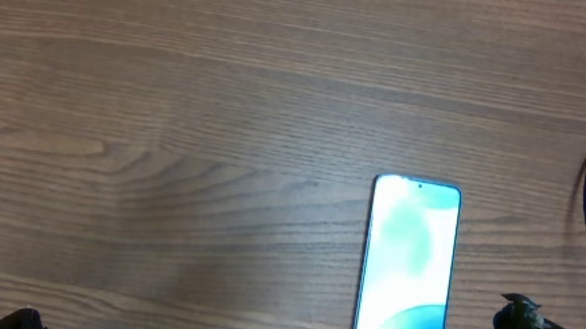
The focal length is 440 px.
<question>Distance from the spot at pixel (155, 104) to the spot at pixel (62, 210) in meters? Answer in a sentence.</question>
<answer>From the spot at pixel (62, 210) to the spot at pixel (155, 104) it is 0.119 m.</answer>
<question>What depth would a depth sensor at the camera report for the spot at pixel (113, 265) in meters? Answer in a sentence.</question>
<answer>The spot at pixel (113, 265) is at a depth of 0.351 m.</answer>
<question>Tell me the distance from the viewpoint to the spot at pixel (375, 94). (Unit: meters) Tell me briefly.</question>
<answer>The spot at pixel (375, 94) sits 0.397 m from the camera.</answer>
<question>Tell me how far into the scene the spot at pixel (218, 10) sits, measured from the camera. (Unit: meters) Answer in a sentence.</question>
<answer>The image puts the spot at pixel (218, 10) at a depth of 0.390 m.</answer>
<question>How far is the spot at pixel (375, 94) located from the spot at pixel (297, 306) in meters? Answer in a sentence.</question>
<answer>Going straight from the spot at pixel (375, 94) to the spot at pixel (297, 306) covers 0.197 m.</answer>
